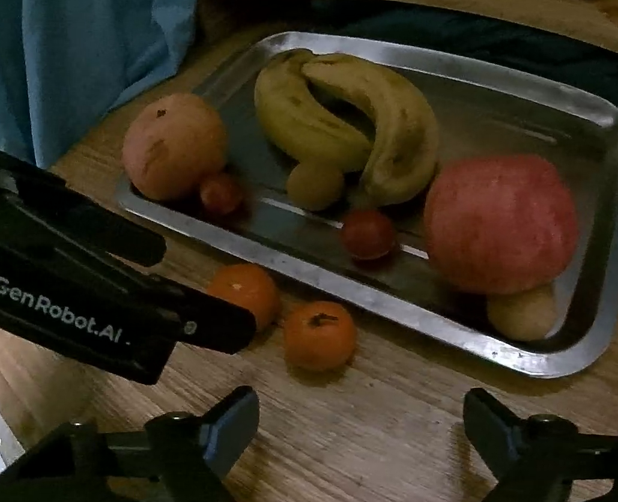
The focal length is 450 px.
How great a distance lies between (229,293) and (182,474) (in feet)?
0.409

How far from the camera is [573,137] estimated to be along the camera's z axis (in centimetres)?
22.9

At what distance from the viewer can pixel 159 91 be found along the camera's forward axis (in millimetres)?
374

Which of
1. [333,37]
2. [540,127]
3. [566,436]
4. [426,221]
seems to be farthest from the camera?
[333,37]

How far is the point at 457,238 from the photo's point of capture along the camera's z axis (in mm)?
154

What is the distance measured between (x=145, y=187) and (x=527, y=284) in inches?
8.12

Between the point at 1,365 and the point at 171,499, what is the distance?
9.61 inches

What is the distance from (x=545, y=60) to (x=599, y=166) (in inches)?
3.39

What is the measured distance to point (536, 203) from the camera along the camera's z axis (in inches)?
5.62

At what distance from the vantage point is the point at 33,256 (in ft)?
0.294

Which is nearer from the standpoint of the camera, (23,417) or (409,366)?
(409,366)

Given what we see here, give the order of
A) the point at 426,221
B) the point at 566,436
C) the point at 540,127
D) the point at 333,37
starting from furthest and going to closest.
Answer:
the point at 333,37
the point at 540,127
the point at 426,221
the point at 566,436

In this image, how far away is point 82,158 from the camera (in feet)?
1.115

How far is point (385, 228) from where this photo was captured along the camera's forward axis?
203 millimetres

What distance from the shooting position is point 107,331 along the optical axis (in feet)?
0.339

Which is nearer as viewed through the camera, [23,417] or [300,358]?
[300,358]

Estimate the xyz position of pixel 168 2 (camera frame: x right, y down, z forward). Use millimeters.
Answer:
(-132, -225, 349)

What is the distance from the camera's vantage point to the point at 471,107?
261 millimetres

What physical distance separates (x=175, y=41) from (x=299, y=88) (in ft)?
0.588

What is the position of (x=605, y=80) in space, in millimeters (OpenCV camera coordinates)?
(183, -115, 226)

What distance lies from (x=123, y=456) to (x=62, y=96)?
35.3 cm

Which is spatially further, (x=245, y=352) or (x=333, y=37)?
(x=333, y=37)

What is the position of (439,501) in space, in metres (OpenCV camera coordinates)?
(0.047, 0.093, 0.143)
